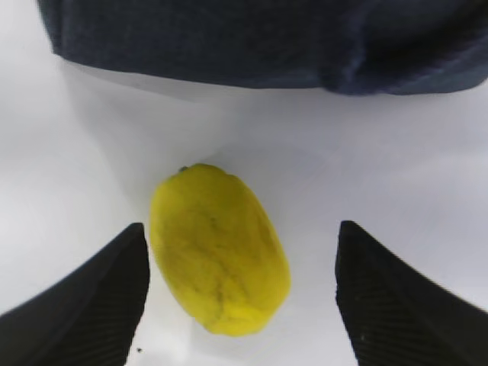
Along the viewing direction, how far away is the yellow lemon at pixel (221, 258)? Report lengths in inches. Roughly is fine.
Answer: 5
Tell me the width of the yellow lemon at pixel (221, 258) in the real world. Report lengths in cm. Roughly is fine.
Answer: 4
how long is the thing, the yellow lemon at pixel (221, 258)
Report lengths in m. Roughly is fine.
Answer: 0.06
